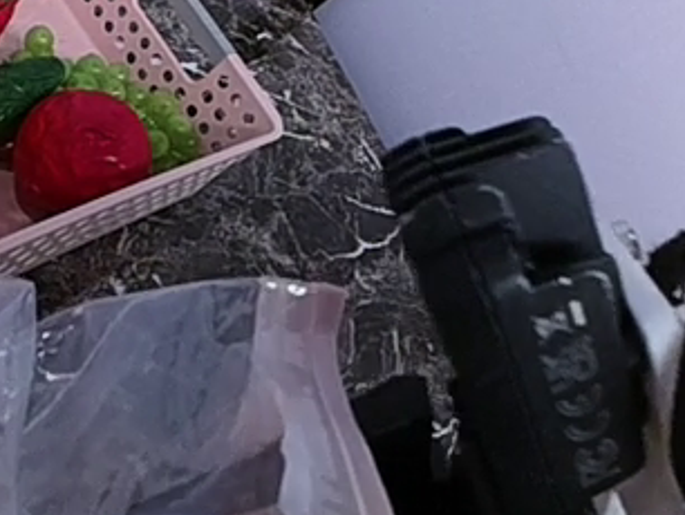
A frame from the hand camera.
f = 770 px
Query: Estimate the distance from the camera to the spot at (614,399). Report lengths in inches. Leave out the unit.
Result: 3.7
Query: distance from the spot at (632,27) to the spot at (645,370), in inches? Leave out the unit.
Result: 27.5
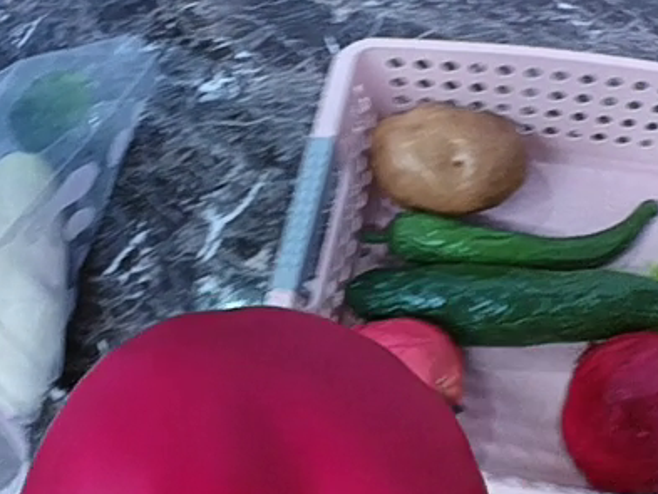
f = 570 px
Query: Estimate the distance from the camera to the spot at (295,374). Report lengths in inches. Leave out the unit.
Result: 2.9
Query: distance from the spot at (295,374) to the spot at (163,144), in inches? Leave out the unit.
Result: 14.3
